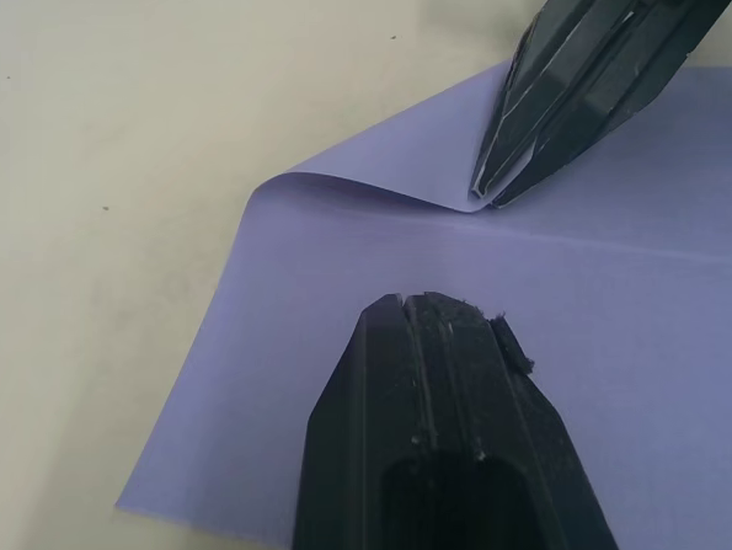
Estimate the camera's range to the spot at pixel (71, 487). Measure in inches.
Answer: 3.4 inches
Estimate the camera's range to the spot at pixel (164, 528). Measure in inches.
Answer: 3.2 inches
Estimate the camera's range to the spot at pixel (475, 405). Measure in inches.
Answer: 2.4 inches
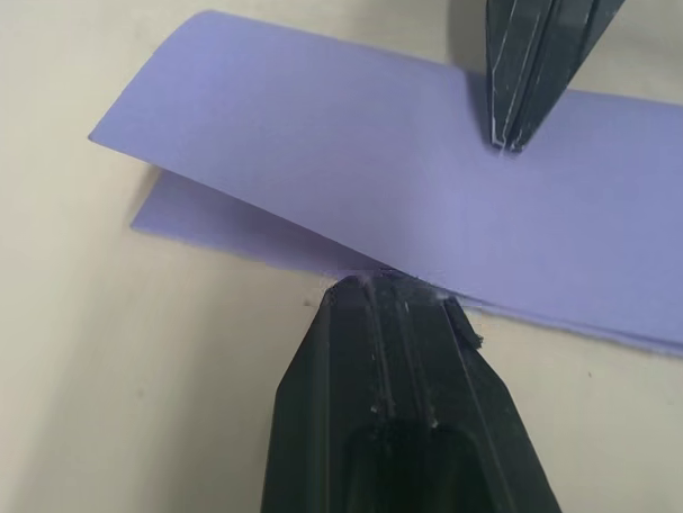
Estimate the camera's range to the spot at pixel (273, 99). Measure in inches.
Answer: 4.3 inches
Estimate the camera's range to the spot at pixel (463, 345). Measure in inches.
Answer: 2.7 inches
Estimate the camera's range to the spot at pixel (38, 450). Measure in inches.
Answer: 3.5 inches
